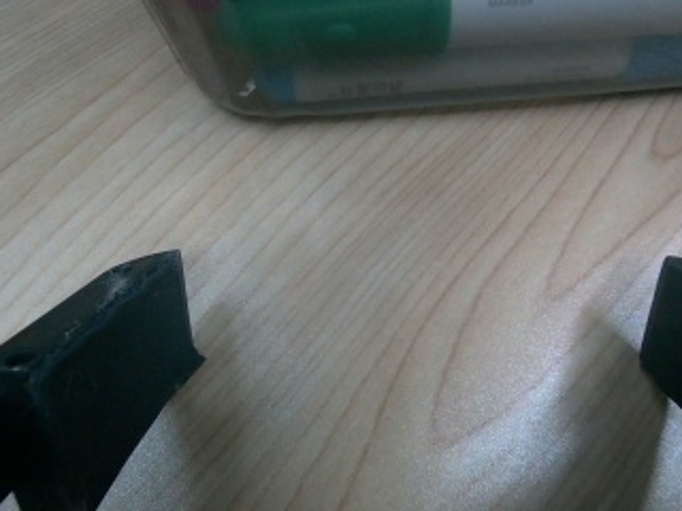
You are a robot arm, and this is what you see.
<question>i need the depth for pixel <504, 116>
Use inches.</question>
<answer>Along the camera's viewing axis, pixel <504, 116> is 4.9 in out.</answer>
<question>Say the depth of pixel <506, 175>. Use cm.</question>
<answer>Relative to the camera, pixel <506, 175> sits at a depth of 11.6 cm.</answer>
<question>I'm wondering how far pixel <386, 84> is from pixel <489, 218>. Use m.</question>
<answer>Between pixel <489, 218> and pixel <386, 84>, the distance is 0.041 m.</answer>
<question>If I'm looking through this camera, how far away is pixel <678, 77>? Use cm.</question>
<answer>The range from the camera to pixel <678, 77> is 11.6 cm.</answer>
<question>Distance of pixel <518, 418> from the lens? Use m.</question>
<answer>The range from the camera to pixel <518, 418> is 0.092 m.</answer>
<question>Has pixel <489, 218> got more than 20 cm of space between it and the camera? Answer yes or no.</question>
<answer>no</answer>
